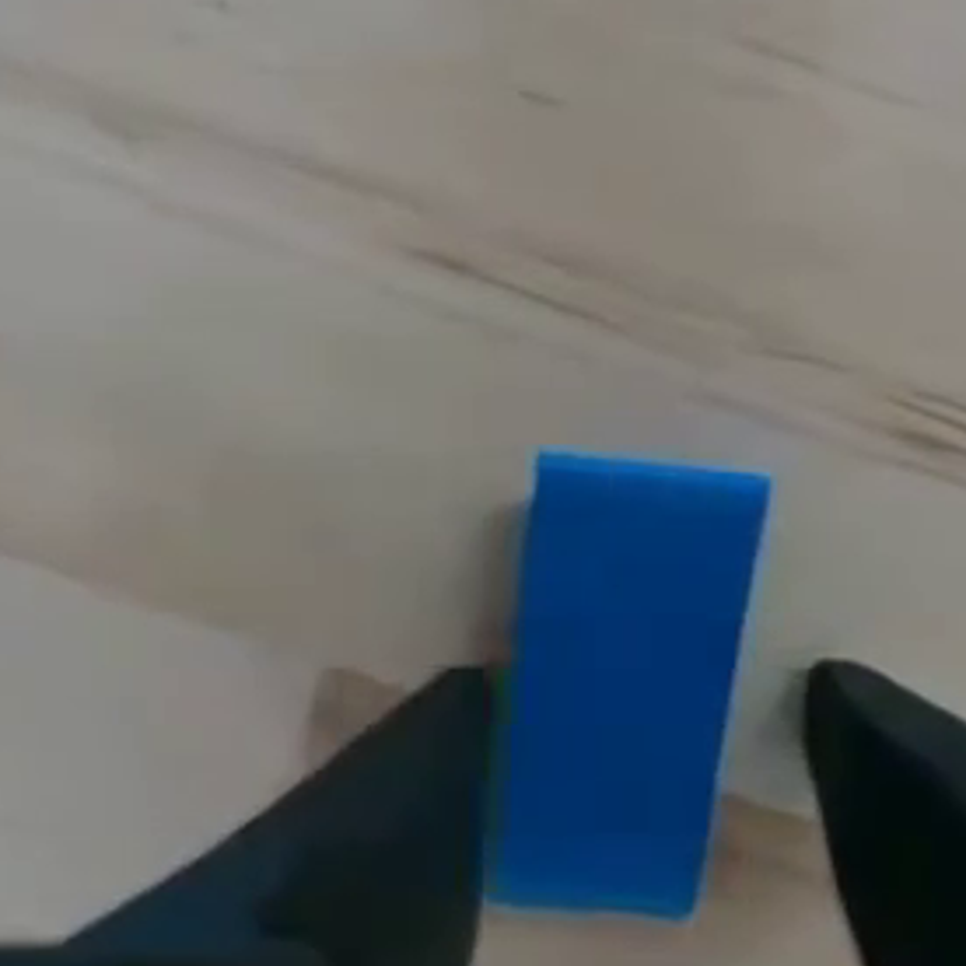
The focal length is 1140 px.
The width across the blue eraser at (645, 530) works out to 18 millimeters.
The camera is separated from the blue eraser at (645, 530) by 91 millimeters.
